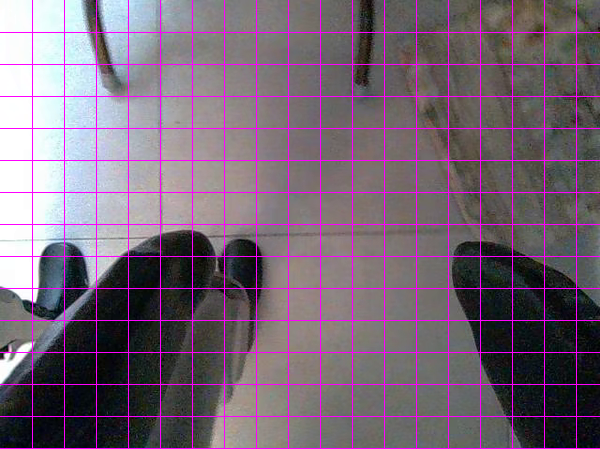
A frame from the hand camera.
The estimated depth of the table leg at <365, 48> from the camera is 56 centimeters.
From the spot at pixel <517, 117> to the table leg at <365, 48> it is 29 centimeters.
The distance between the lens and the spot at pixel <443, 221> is 64 centimeters.
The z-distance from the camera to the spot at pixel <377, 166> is 63 centimeters.
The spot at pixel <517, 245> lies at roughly 65 centimeters from the camera.
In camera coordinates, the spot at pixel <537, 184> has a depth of 65 centimeters.
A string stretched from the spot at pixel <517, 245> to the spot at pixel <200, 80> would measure 60 centimeters.
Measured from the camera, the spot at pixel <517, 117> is 64 centimeters away.
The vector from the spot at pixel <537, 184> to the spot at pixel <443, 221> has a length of 17 centimeters.
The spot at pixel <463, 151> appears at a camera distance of 64 centimeters.
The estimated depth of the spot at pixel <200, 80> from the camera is 61 centimeters.
